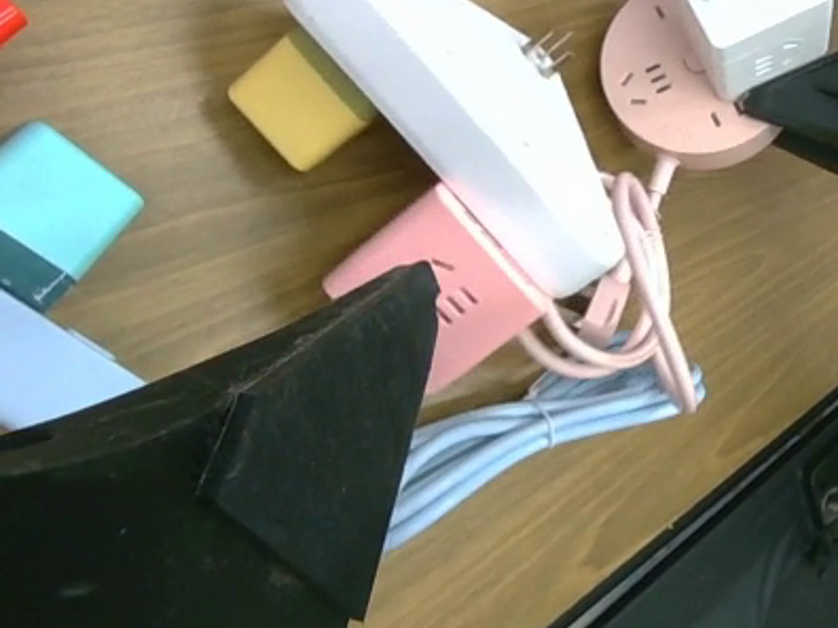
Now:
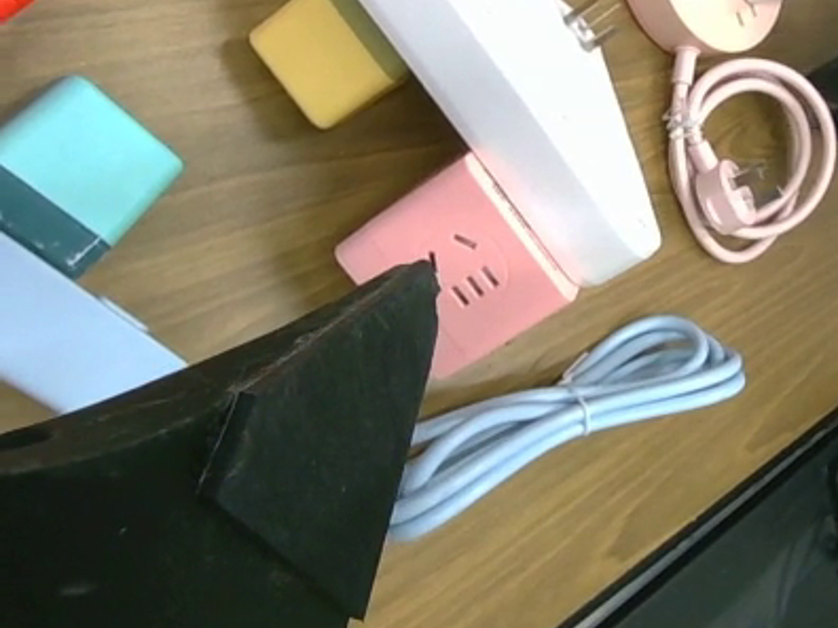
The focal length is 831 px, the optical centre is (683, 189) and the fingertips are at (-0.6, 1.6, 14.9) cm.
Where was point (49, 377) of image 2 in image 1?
[14, 404]
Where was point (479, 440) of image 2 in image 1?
[446, 456]
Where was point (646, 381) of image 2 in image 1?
[611, 394]
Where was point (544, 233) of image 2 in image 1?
[517, 252]
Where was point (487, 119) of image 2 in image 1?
[454, 151]
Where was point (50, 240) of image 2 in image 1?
[17, 277]
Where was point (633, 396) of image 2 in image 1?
[598, 409]
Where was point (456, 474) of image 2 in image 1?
[424, 489]
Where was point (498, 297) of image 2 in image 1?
[477, 313]
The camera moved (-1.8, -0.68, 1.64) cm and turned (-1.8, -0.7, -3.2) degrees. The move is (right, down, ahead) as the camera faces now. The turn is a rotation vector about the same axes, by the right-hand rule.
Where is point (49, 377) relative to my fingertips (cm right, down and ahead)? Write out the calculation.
Same point in image 1: (14, 404)
Lens distortion: small
Without the rotation = (14, 404) rotated by (1.8, 0.7, 3.2) degrees = (25, 338)
Disparity in y = 338 - 377 = -39 px
Pixels from centre = 338 - 189 = 149 px
Depth = (focal length * move down - pixels from centre * move ahead) / disparity = (831 * (-0.68) - 149 * 1.64) / (-39) = (-565.08 - 244.36) / (-39) = -809.44 / (-39) = 20.8 cm
Right of the camera ≈ -16.1 cm
Down from the camera ≈ 4.8 cm
Offset = (right, down, depth) - fingertips = (-16.1, 4.8, 20.8) - (-0.6, 1.6, 14.9) = (-15.5, 3.2, 5.9) cm
Between the fingers? no
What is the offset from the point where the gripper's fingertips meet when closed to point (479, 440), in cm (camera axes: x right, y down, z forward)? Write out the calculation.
Same point in image 1: (446, 456)
Lens distortion: small
Without the rotation = (446, 456) rotated by (1.8, 0.7, 3.2) degrees = (445, 413)
Disparity in x = 445 - 479 = -34 px
Pixels from centre = 445 - 683 = -238 px
Depth = (focal length * move right - pixels from centre * move ahead) / disparity = (831 * (-1.8) - (-238) * 1.64) / (-34) = (-1495.8 - (-390.32)) / (-34) = -1105.48 / (-34) = 32.5 cm
Right of the camera = (x - centre x) * depth / focal length = (479 - 683) * 32.5 / 831 = -8.0 cm
Down from the camera = (y - centre y) * depth / focal length = (440 - 189) * 32.5 / 831 = 9.8 cm
Offset = (right, down, depth) - fingertips = (-8.0, 9.8, 32.5) - (-0.6, 1.6, 14.9) = (-7.4, 8.2, 17.6) cm
Between the fingers? no
